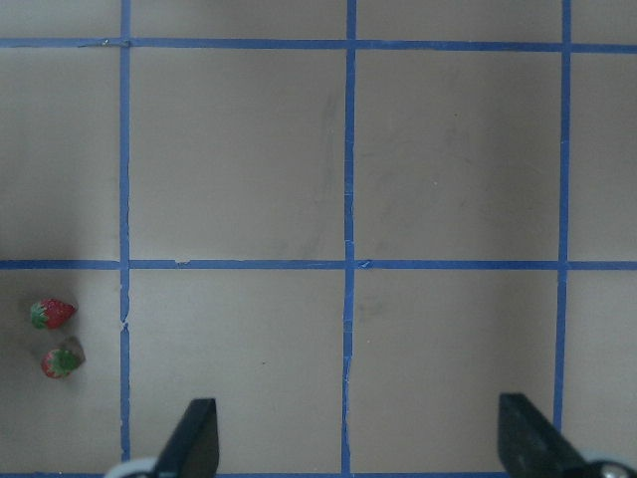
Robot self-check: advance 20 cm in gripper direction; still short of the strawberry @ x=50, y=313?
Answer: yes
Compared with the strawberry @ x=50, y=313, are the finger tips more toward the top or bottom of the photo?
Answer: bottom
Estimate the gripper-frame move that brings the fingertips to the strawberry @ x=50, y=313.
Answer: left by 29.3 cm, down by 5.0 cm, forward by 30.8 cm
